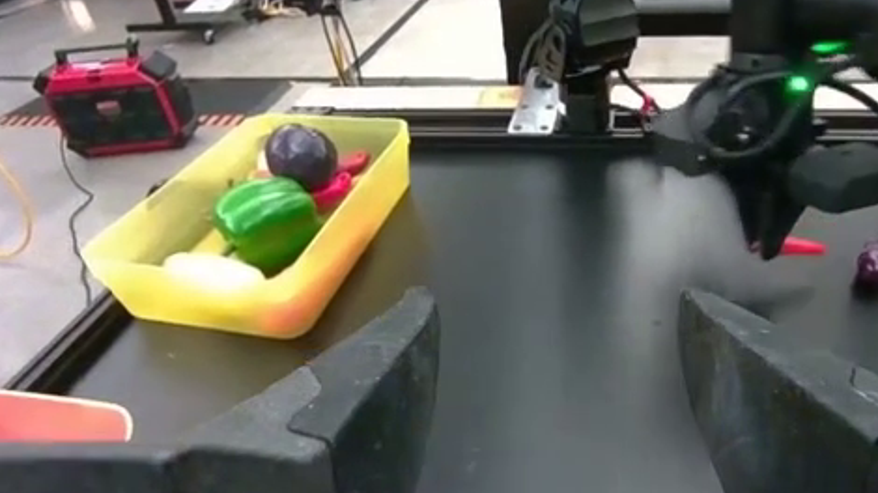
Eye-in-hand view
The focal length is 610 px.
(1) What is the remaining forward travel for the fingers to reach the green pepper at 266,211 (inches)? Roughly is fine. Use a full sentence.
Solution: In the gripper's forward direction, the gap from the tips to the green pepper at 266,211 measures 14 inches.
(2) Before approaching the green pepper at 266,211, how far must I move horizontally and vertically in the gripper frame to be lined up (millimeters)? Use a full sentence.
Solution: The alignment correction needed for the green pepper at 266,211 in the gripper's own frame is 207 millimeters to the left and 115 millimeters down.
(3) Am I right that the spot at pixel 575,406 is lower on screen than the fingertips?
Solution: Yes.
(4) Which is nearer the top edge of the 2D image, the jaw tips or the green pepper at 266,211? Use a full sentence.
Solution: The green pepper at 266,211 is closer to the top edge than the jaw tips.
